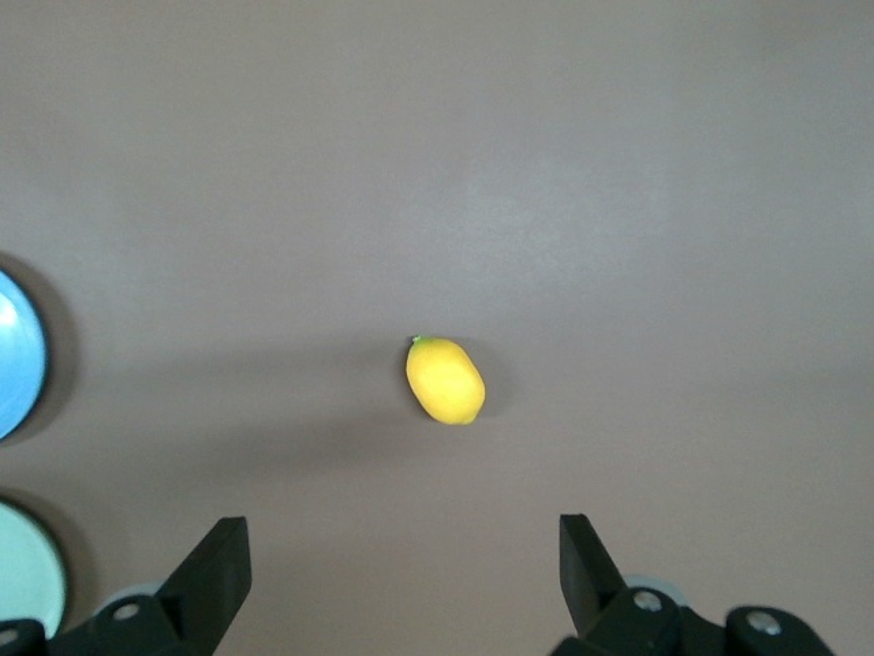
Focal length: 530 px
Euclidean distance to the yellow lemon from fingertips - 31.5 cm
